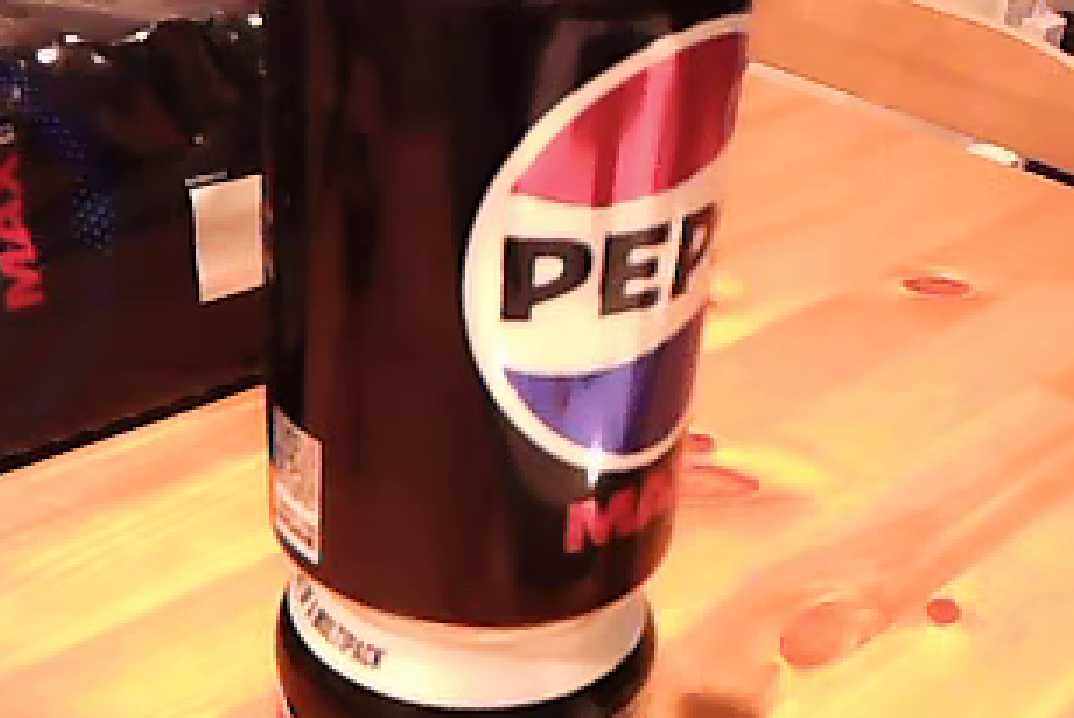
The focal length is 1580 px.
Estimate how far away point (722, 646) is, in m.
0.435
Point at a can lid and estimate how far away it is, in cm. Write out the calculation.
Location: (446, 667)
Opposite edges: (304, 638), (625, 658)
Apparent size = sqrt((625 - 304)^2 + (658 - 638)^2) = 322 px
Real size: about 5.1 cm
Distance = focal length * real size / apparent size = 1580 * 5.1 / 322 = 25.0 cm
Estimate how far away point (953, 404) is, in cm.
56.5
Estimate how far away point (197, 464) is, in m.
0.483
